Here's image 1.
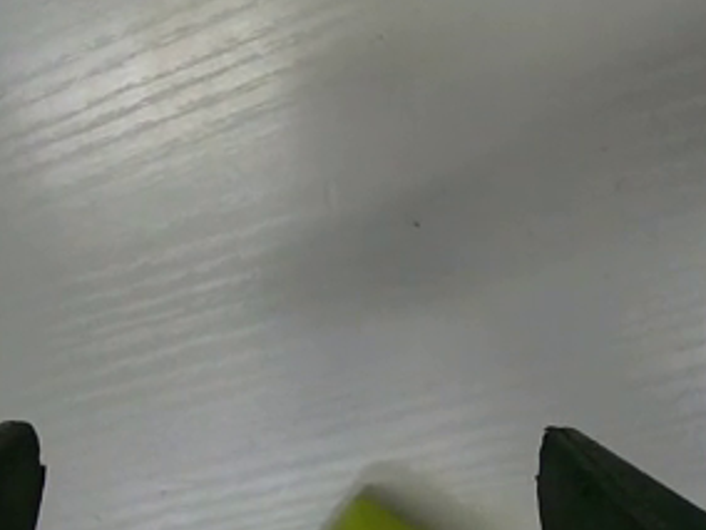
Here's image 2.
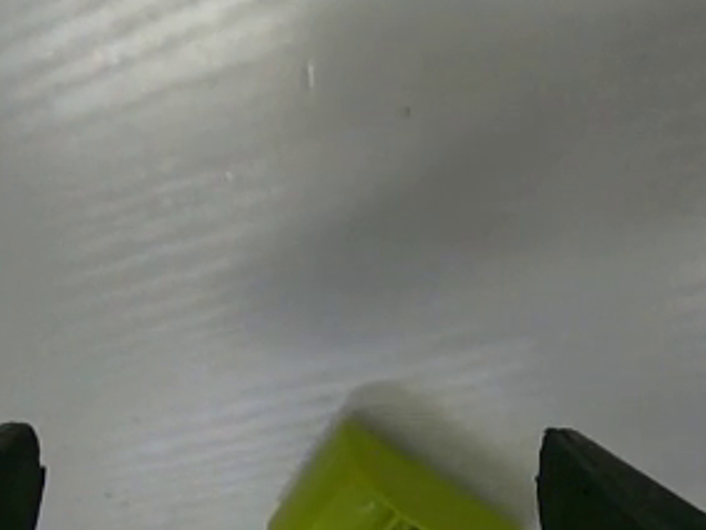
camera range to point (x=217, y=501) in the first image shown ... 9 inches
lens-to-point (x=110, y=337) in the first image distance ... 9 inches
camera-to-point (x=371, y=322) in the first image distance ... 8 inches
